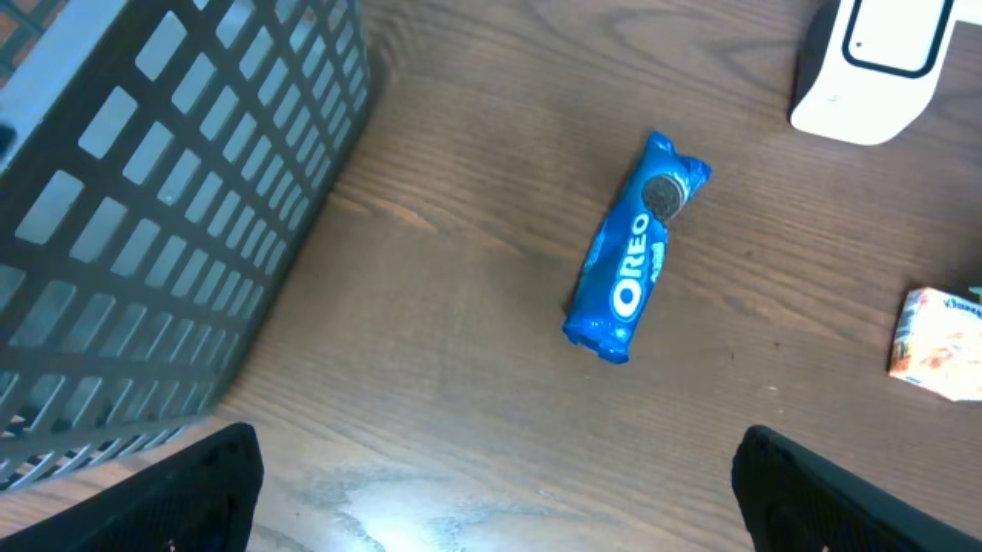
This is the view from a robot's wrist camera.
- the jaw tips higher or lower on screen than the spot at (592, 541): higher
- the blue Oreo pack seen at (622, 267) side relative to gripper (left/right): right
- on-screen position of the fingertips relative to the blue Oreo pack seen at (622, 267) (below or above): below
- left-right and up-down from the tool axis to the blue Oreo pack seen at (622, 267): 10 centimeters to the right, 9 centimeters down
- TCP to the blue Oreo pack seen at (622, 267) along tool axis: 28 centimeters
